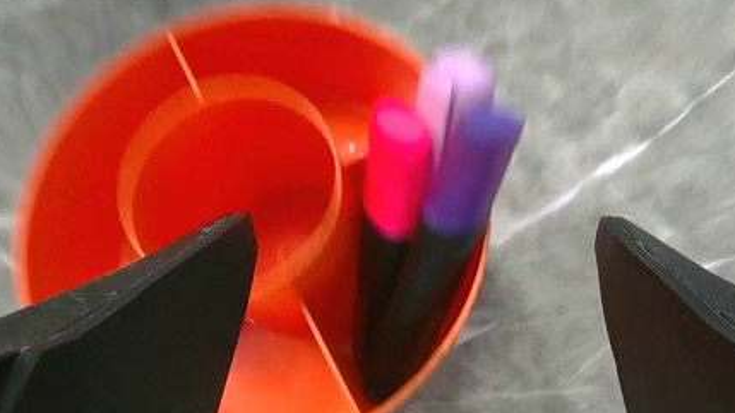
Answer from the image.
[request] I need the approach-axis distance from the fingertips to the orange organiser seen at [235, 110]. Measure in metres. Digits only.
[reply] 0.061
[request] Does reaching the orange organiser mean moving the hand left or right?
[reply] left
